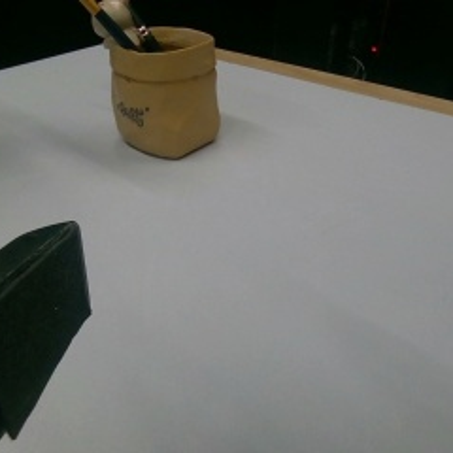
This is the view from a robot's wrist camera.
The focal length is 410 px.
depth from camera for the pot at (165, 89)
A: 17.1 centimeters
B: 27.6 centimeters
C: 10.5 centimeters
B
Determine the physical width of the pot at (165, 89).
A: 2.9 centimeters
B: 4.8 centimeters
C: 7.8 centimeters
C
